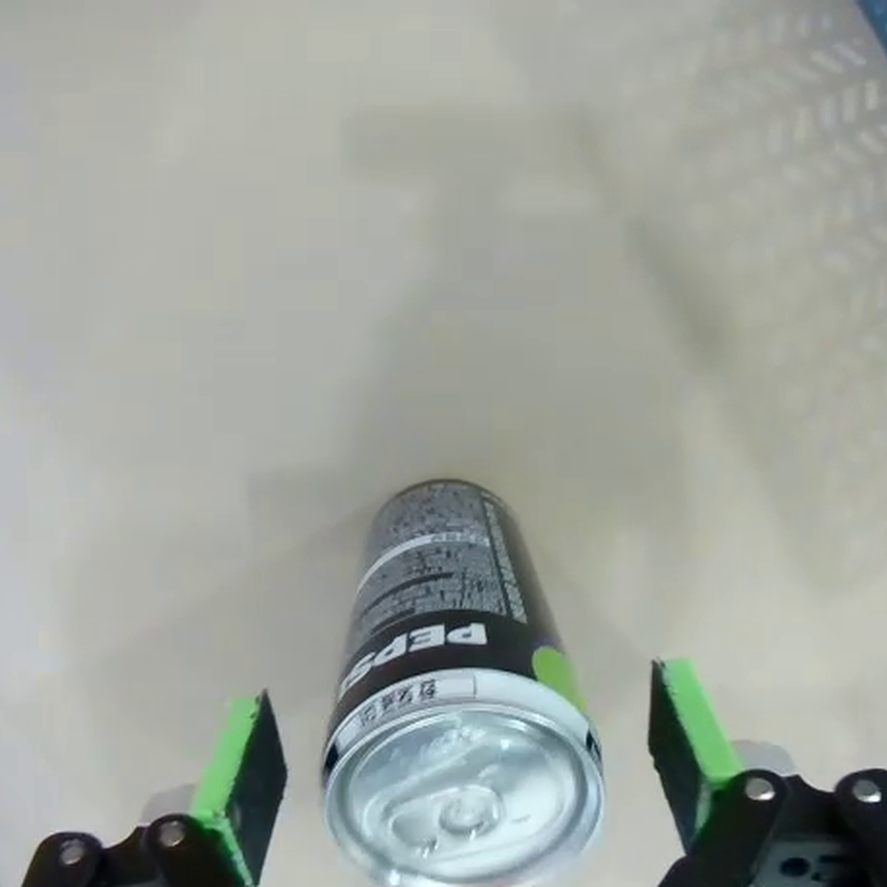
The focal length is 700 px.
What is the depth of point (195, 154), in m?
0.207
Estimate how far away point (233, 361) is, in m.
0.230
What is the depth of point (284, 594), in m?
0.257
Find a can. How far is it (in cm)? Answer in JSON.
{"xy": [462, 757], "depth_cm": 11.0}
